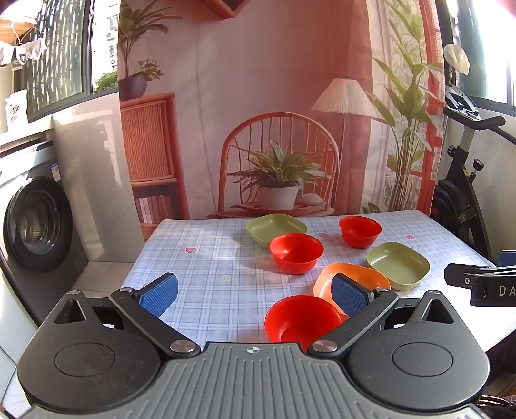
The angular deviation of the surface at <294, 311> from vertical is 24 degrees.
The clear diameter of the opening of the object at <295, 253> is 10.4 centimetres.
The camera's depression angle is 24 degrees.
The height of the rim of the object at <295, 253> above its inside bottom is 4.2 centimetres.
